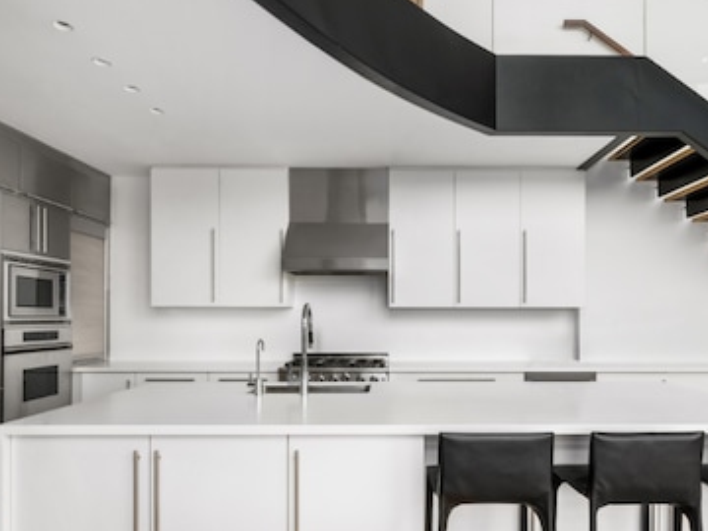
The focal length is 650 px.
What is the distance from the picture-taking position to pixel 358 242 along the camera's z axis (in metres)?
5.04

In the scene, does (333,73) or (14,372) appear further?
(14,372)

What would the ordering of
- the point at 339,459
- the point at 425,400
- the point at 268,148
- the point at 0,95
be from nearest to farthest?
the point at 339,459 < the point at 425,400 < the point at 0,95 < the point at 268,148

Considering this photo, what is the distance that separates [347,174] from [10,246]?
236 centimetres

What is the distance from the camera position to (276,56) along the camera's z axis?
9.91 ft

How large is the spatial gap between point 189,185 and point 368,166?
142cm

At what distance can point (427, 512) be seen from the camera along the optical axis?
7.98 feet

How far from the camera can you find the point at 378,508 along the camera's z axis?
2339 millimetres

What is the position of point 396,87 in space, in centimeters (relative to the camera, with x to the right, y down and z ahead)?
(22, -86, 321)

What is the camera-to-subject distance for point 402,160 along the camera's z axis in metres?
4.93

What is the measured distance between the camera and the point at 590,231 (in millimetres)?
5423

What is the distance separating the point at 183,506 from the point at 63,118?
274 cm

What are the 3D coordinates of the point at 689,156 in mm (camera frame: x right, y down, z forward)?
(2356, -764, 4392)

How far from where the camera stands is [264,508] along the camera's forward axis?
7.75 feet

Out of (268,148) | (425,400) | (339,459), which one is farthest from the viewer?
(268,148)

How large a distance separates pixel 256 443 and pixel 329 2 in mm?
1757

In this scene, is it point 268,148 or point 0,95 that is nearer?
point 0,95

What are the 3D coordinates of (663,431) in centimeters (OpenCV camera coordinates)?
(111, 59, 218)

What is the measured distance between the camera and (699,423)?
7.17ft

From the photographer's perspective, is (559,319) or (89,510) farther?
(559,319)

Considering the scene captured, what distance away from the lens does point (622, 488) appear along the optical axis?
2.06 metres

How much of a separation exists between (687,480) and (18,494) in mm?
2360

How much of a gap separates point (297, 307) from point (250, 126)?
6.02ft
